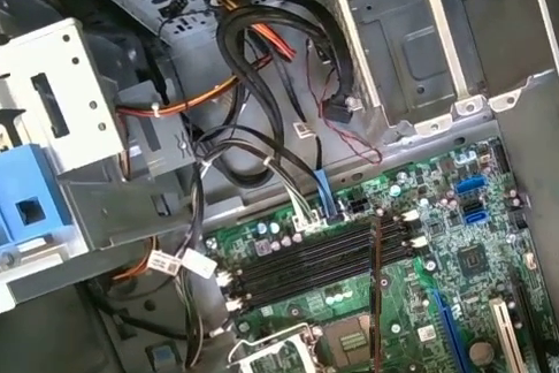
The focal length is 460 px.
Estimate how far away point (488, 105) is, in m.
0.21
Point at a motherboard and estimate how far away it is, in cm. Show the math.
Location: (473, 345)
Endpoints: (245, 350), (541, 276)
Size in pixels = sqrt((541 - 245)^2 + (350 - 276)^2) = 305 px
Real size ≈ 24.1 cm
Distance from the camera = focal length * real size / size in pixels = 460 * 24.1 / 305 = 36.3 cm
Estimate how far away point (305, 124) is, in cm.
34.2
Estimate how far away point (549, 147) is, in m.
0.26
